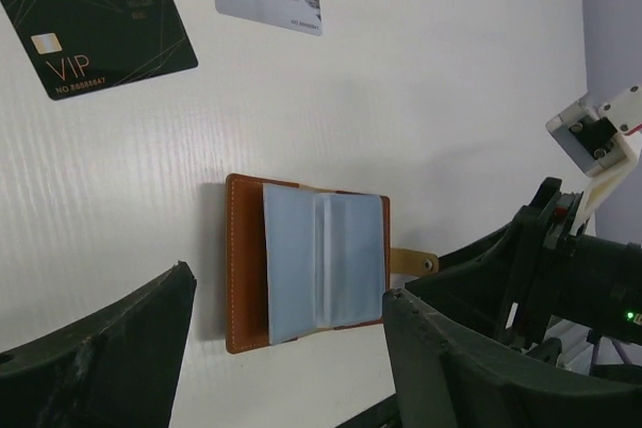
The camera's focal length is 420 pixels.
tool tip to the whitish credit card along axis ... 23.3 cm.
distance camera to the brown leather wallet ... 24.6 cm.
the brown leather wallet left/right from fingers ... Left by 2.8 cm.
